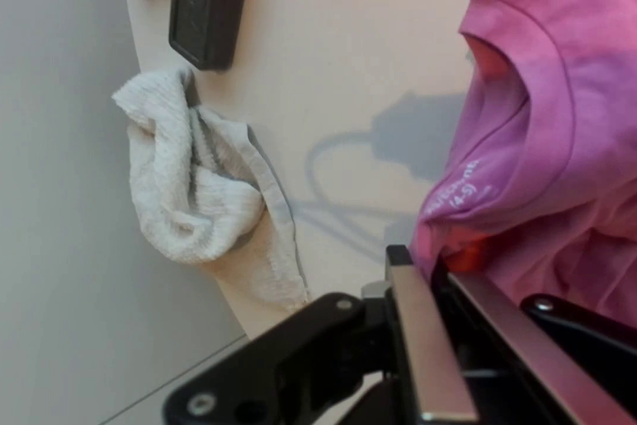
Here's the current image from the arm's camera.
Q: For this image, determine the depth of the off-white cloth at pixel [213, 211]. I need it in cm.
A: Roughly 37.9 centimetres.
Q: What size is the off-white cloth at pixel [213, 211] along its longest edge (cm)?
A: Roughly 20.5 centimetres.
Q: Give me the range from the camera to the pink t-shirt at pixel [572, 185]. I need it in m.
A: Roughly 0.125 metres.
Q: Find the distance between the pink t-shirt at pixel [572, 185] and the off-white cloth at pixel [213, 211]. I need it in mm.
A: Roughly 308 millimetres.
